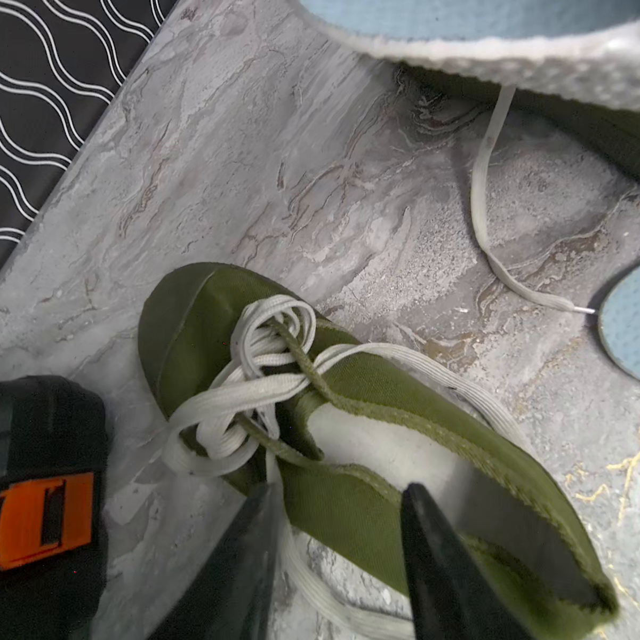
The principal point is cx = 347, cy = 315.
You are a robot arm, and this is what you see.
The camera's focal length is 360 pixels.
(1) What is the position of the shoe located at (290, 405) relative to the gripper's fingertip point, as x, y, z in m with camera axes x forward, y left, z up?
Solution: (0.051, 0.021, 0.012)
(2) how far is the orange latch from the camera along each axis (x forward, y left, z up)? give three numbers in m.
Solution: (0.177, 0.157, -0.113)
